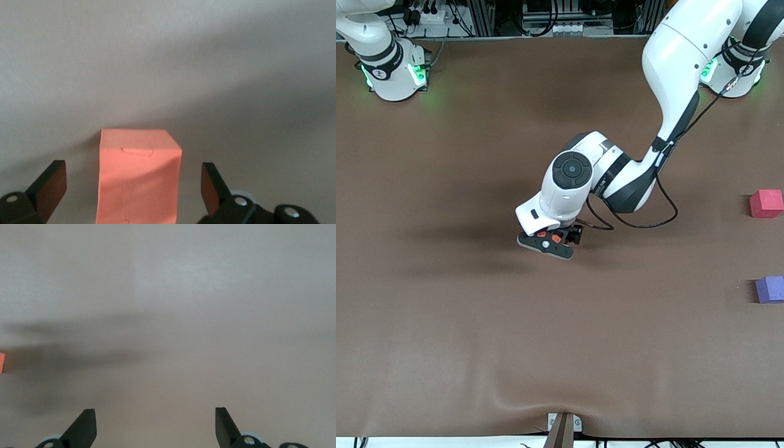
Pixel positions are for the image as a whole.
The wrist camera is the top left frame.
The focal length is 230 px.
the orange block at pixel (138,177) vert. offset from the tool axis, wrist cam (cm; use signs: + is down): 0.1
the orange block at pixel (138,177) camera range (cm): 16.2
fingertip-to-orange block at pixel (138,177) lateral offset (cm; use signs: + is right): 0.4
